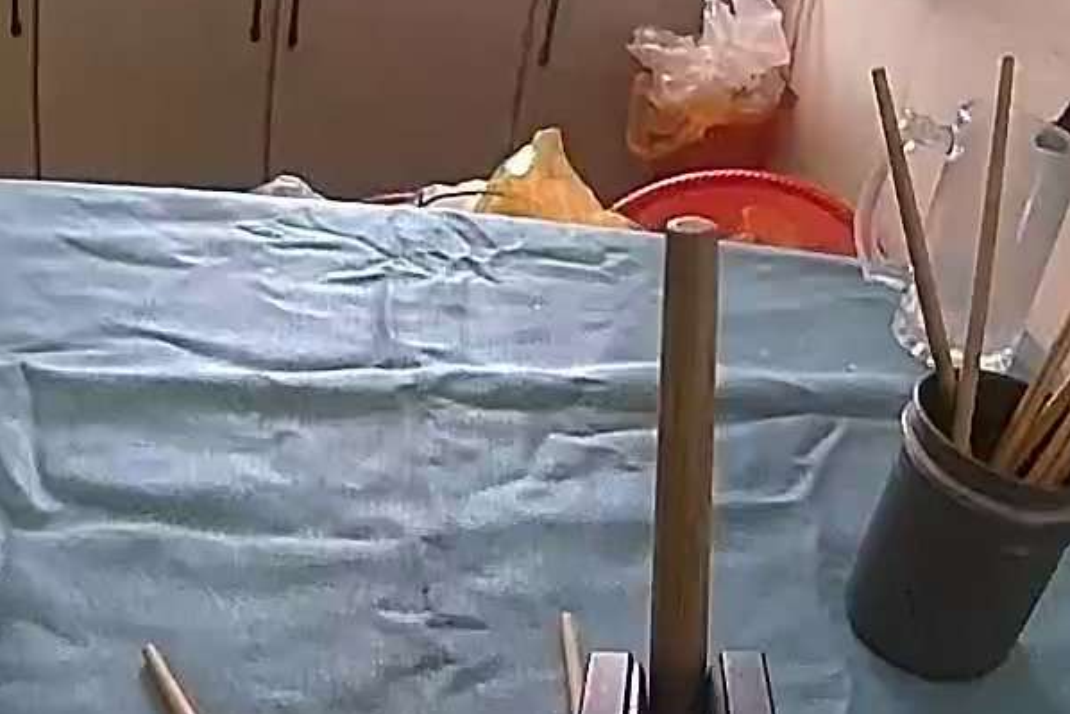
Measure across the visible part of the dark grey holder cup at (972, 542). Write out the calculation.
Physical span ≈ 7.3 cm
Edges: (876, 508), (1054, 572)
Apparent span = √((1054 - 876)² + (572 - 508)²) = 189 px
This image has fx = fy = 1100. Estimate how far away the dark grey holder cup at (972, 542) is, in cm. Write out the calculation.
Distance = focal length · physical span / apparent span = 1100 · 7.3 / 189 = 42.5 cm
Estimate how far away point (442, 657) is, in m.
0.377
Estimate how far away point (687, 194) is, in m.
1.141
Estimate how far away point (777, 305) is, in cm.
67.8
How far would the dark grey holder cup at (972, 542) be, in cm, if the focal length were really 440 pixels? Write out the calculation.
Distance = focal length · physical span / apparent span = 440 · 7.3 / 189 = 17.0 cm
